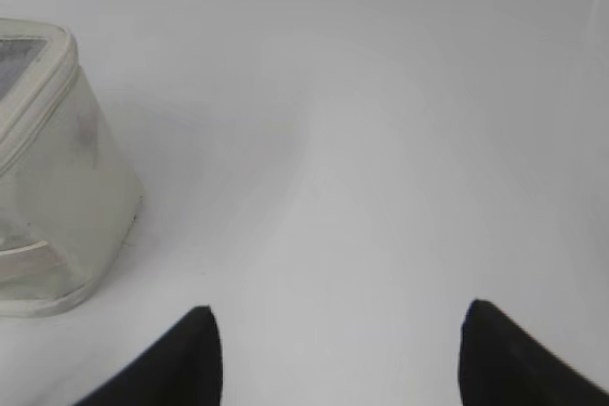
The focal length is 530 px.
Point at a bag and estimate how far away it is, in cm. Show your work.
Pixel: (54, 181)
Opposite edges: (71, 35), (71, 308)
Size in the image = 308 - 35 = 273 px
Real size ≈ 17.7 cm
Distance = focal length × real size / size in the image = 530 × 17.7 / 273 = 34.4 cm
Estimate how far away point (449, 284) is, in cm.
38.5
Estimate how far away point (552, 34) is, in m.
0.566
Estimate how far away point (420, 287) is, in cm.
38.3
